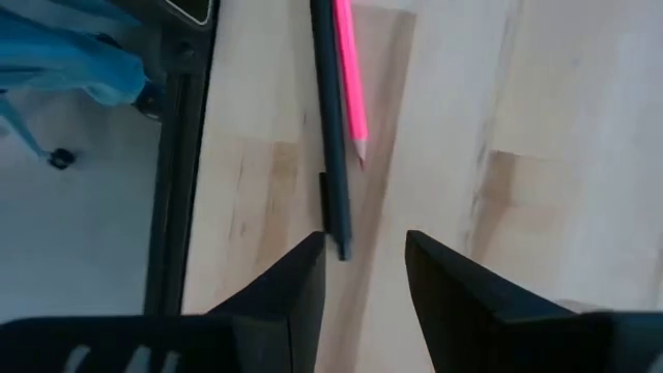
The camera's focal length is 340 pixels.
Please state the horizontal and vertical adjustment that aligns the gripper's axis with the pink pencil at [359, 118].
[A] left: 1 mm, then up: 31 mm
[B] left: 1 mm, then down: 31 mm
A
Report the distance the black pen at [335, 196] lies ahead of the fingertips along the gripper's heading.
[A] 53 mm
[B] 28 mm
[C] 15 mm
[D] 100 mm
A
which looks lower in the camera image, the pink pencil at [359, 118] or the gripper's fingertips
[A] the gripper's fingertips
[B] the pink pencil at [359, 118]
A
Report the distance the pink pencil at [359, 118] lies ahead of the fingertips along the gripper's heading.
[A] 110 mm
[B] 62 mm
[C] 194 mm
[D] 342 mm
B
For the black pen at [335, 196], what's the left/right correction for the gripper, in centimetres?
Left: 1.2 cm.
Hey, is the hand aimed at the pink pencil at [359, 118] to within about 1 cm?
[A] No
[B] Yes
A
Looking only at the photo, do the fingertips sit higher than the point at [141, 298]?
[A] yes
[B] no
A
